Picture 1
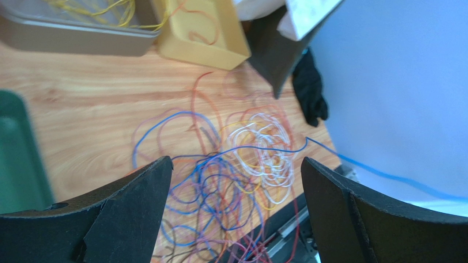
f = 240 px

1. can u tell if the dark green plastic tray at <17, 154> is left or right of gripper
left
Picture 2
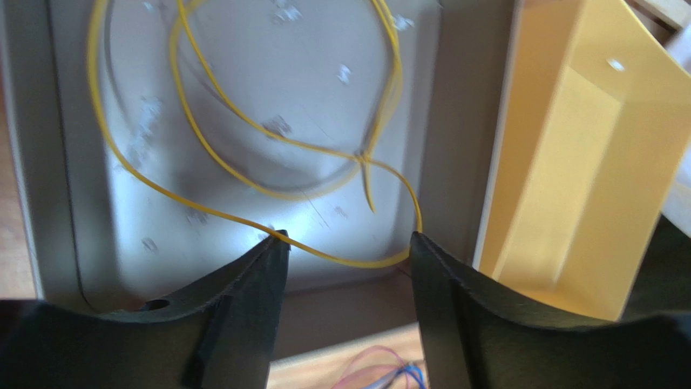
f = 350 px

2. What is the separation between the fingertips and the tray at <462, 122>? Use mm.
98 millimetres
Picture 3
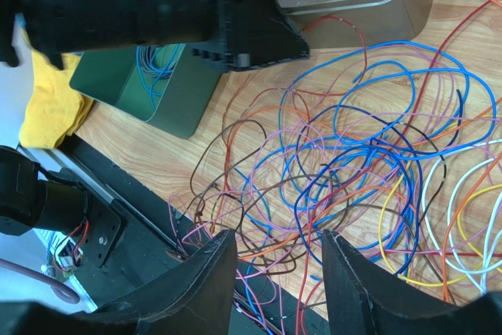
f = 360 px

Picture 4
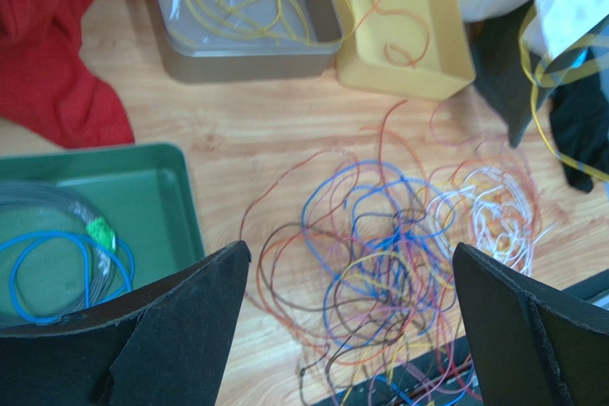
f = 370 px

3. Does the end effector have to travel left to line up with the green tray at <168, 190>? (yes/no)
yes
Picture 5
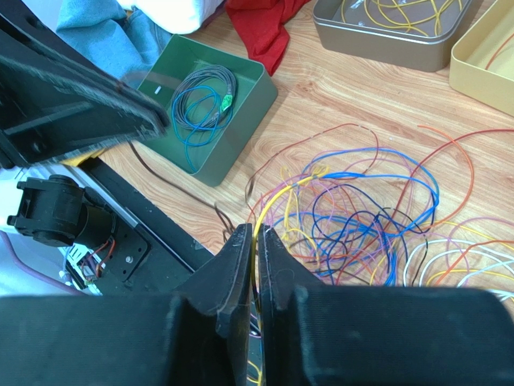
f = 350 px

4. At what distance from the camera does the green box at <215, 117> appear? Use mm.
537 millimetres
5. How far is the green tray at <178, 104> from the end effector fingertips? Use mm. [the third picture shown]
285 millimetres
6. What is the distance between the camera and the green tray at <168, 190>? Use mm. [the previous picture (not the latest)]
341 millimetres
